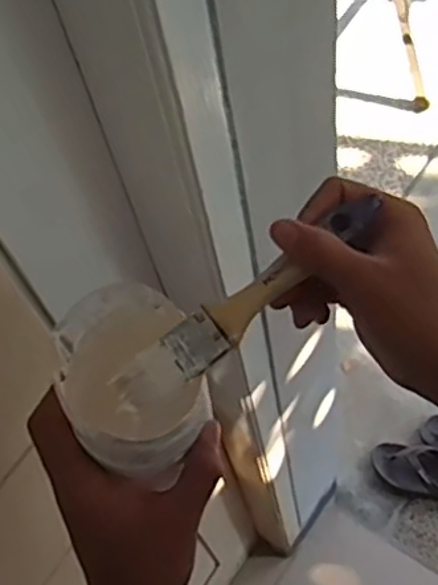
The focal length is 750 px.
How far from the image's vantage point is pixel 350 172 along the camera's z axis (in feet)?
6.894

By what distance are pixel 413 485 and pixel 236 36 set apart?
4.570 feet

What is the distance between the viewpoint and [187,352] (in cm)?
39.9

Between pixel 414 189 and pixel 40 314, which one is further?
pixel 414 189

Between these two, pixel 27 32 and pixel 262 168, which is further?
pixel 262 168

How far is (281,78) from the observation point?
54.9cm

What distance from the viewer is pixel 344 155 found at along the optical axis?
215.9 centimetres

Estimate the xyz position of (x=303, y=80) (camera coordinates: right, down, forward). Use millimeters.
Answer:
(67, -167, 583)

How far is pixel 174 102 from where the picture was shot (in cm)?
45.0

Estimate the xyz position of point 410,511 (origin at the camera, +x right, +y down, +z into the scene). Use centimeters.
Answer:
(42.4, 48.2, 165.5)

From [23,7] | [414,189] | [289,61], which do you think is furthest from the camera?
[414,189]

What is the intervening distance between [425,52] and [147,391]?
7.055 feet

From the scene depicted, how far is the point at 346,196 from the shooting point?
16.35 inches

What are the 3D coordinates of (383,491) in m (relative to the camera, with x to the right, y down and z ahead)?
(0.366, 0.442, 1.672)

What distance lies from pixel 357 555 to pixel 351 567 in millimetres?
29

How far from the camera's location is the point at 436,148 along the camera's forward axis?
7.159 feet

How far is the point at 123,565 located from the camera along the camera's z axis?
17.85 inches

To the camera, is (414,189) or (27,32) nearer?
(27,32)

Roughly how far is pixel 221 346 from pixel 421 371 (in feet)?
0.363

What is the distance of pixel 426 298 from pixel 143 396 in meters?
0.158

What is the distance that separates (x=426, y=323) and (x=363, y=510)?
53.83 inches

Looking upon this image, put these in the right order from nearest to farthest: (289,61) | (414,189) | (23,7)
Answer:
(23,7), (289,61), (414,189)

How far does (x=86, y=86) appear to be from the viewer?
19.23 inches
